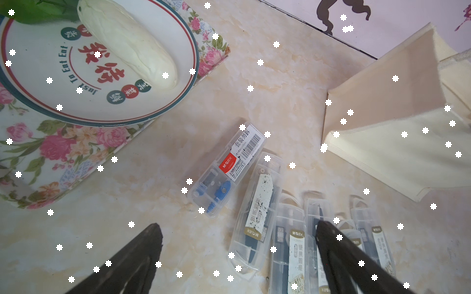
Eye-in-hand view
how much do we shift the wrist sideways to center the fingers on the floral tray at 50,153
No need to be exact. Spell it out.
nineteen centimetres to the left
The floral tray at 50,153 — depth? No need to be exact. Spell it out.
sixteen centimetres
